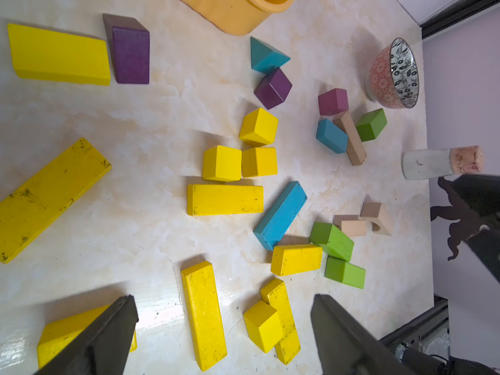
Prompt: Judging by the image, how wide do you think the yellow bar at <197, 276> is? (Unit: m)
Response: about 0.032 m

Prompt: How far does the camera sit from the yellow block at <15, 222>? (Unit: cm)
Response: about 14.5 cm

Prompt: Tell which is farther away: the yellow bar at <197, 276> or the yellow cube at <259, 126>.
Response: the yellow cube

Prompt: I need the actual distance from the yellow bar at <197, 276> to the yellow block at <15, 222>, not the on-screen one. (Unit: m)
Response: about 0.143 m

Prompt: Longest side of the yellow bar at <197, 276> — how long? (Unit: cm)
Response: about 9.4 cm

